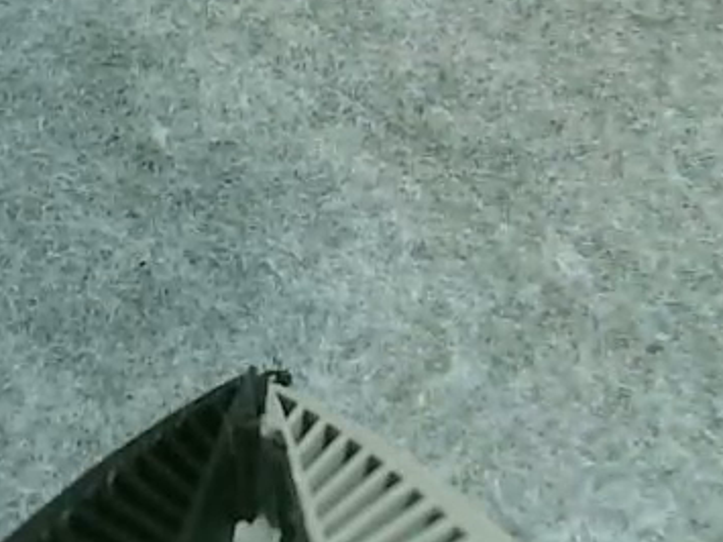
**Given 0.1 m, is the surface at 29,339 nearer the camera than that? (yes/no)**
no

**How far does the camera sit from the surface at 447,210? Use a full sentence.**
The distance from the camera to the surface at 447,210 comes out to 0.192 m.

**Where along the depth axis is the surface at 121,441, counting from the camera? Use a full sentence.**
From the lens, the surface at 121,441 is about 0.174 m away.

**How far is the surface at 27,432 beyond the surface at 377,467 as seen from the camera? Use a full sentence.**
Compared with the surface at 377,467, the surface at 27,432 is farther from the lens by 0.064 m.

